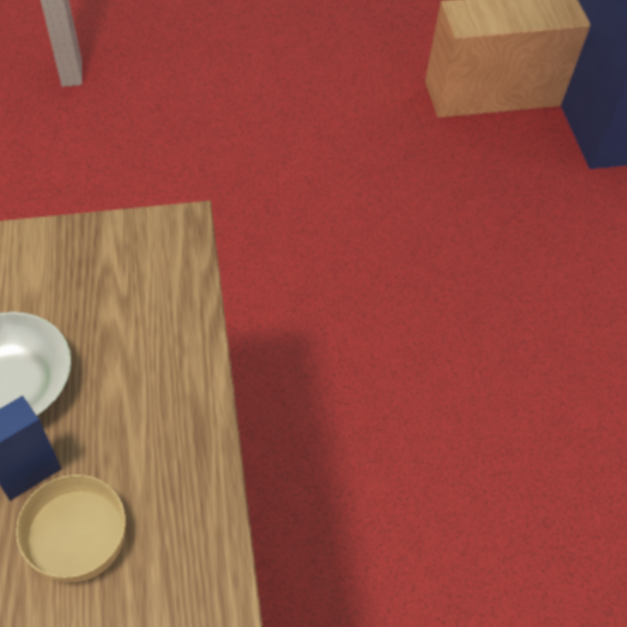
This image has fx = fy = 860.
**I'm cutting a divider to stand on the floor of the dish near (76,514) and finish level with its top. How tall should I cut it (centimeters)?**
2.9 centimetres

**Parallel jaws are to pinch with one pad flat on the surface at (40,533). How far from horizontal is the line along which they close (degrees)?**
90°

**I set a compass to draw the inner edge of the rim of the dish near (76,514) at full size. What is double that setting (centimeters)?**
11.1 centimetres

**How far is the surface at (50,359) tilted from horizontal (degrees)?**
36°

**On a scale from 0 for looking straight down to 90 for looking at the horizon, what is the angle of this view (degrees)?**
36°

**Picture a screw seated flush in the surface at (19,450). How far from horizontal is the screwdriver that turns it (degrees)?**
0°

